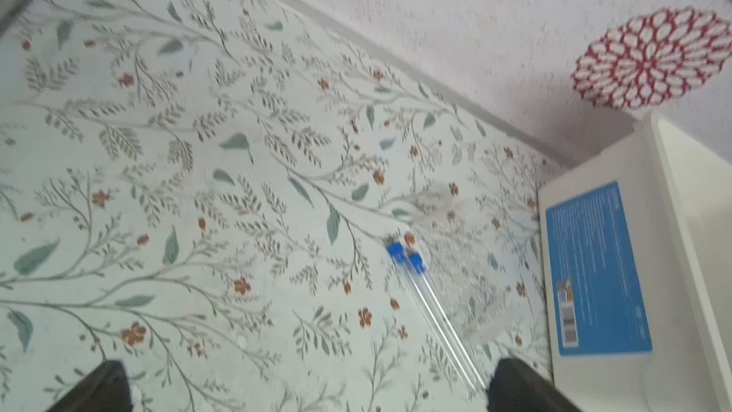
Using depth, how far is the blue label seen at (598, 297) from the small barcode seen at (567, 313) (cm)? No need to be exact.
4 centimetres.
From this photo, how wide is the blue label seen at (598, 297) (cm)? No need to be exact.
9 centimetres.
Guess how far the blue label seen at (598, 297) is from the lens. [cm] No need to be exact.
42 centimetres.
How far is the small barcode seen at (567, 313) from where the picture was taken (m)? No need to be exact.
0.45 metres.
